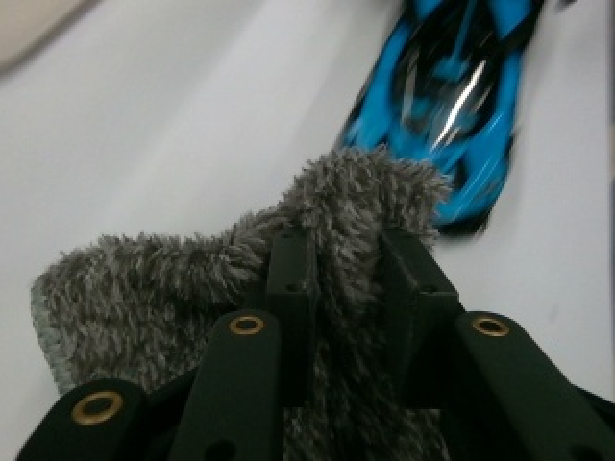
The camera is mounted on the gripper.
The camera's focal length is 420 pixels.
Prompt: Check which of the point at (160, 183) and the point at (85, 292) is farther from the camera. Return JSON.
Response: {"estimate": "point at (160, 183)"}

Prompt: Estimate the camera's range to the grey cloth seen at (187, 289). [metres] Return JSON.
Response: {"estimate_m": 0.091}

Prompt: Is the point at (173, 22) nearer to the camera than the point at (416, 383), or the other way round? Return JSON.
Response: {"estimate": "point at (416, 383)"}

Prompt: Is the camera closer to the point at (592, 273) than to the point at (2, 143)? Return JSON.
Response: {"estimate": true}

